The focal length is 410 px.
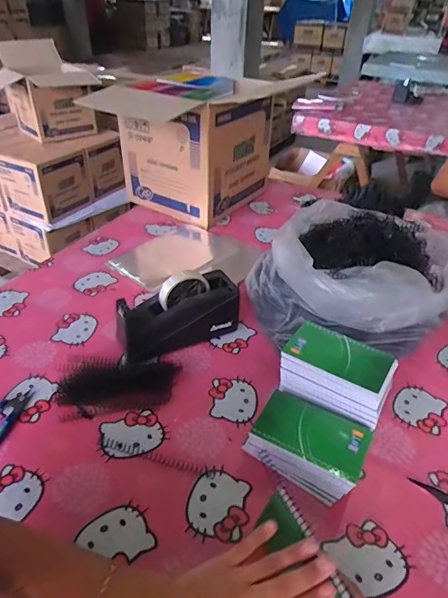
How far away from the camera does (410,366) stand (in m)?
0.681

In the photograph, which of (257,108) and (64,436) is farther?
(257,108)

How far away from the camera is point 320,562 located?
0.362m

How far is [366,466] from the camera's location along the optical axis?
0.541m

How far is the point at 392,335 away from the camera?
63.5cm

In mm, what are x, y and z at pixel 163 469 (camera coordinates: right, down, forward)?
(-78, 220, 525)

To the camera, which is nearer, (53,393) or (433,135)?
(53,393)

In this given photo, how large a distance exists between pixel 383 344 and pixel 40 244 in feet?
6.566

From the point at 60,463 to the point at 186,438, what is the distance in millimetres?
165

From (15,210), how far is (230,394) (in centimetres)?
200.1

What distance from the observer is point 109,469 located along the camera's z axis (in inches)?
20.56

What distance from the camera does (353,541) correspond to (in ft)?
1.508

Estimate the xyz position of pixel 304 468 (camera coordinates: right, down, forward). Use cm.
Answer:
(9.3, 19.7, 47.2)

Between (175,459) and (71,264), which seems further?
(71,264)

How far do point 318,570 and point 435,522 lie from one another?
0.208 metres

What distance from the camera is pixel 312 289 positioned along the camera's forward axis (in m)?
0.594

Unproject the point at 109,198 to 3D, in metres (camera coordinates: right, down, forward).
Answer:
(-0.694, -0.610, 2.499)

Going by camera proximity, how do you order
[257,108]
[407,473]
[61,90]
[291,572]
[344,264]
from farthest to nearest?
[61,90] → [257,108] → [344,264] → [407,473] → [291,572]

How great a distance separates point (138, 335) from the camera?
26.08 inches

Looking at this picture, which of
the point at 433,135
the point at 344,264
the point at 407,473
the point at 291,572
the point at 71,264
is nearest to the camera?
the point at 291,572

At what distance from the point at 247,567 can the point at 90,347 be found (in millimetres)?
438

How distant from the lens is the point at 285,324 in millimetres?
635

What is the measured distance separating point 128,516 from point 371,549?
0.916ft
